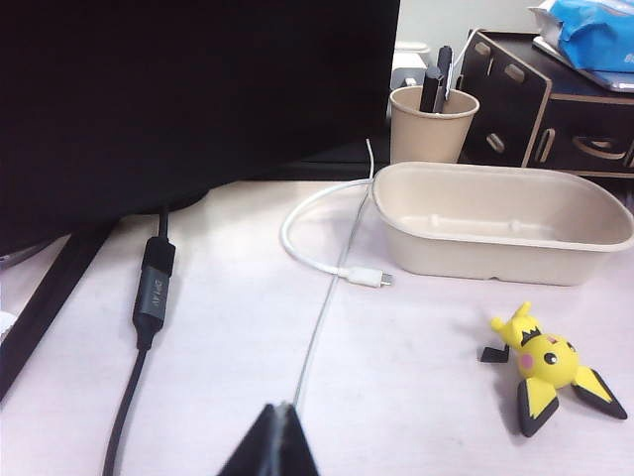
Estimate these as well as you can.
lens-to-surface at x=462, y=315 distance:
301 millimeters
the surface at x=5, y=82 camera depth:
219 millimeters
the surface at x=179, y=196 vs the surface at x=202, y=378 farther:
The surface at x=179, y=196
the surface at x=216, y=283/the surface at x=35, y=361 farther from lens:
The surface at x=216, y=283
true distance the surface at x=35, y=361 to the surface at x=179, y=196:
138 millimeters
